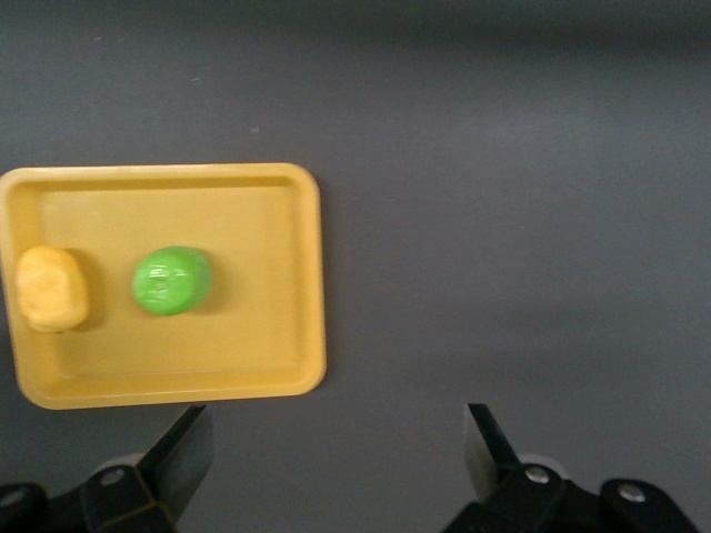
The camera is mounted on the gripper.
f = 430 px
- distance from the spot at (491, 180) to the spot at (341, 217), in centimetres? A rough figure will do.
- My estimate is 19 cm.
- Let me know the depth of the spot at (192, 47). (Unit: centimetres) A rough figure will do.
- 46 cm from the camera.
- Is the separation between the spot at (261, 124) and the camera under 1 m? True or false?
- True.
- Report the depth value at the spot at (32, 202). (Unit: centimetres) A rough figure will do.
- Its depth is about 46 cm.
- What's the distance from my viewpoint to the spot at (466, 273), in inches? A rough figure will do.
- Depth: 21 in.
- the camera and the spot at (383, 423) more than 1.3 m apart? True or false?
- False.
